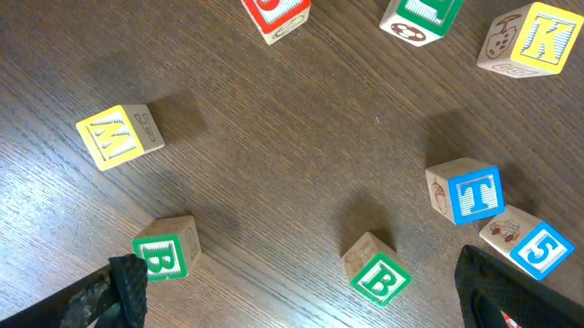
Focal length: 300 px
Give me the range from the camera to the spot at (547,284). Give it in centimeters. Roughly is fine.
22 cm.
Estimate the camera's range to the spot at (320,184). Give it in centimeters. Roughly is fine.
21 cm.
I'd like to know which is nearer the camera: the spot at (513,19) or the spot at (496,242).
The spot at (513,19).
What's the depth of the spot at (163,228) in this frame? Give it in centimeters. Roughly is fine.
19 cm.
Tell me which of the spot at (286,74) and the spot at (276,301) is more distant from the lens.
The spot at (276,301).
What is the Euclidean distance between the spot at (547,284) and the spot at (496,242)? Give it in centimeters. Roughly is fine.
7 cm.
